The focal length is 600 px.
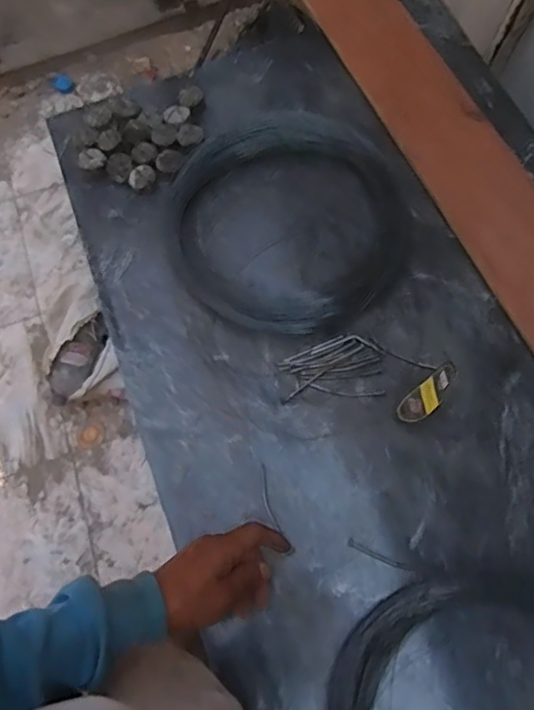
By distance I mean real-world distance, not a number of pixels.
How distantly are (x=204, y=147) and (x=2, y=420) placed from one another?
3.268 feet

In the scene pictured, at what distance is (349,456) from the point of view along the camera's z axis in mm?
663

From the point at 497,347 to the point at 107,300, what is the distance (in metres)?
0.47

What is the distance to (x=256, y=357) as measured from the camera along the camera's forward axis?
708 millimetres

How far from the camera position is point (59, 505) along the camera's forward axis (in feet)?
4.63

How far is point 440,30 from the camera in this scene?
86.0cm

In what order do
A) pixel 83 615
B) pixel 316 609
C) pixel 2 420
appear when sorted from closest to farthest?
pixel 83 615 < pixel 316 609 < pixel 2 420

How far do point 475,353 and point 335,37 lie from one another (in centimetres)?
50.4

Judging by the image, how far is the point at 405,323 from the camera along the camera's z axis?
715 mm

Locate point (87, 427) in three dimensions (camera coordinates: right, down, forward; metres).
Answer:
(-0.439, 0.178, 1.467)

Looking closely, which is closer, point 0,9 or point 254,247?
point 254,247

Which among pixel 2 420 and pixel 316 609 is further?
pixel 2 420

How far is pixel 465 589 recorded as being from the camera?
60.2 centimetres

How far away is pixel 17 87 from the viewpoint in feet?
6.02

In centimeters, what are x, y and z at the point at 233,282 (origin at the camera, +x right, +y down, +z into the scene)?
(-4.2, -8.9, 73.8)

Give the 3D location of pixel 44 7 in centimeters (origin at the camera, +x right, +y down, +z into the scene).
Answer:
(-76.1, -118.9, 200.6)

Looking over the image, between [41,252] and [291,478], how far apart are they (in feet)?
4.18

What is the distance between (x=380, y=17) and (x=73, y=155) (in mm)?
484

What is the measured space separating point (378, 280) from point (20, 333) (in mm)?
1154

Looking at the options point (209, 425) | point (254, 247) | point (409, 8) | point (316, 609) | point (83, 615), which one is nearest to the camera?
point (83, 615)

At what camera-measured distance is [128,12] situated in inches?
73.60

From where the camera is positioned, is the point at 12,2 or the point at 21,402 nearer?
the point at 21,402

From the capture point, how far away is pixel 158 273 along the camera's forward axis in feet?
2.47
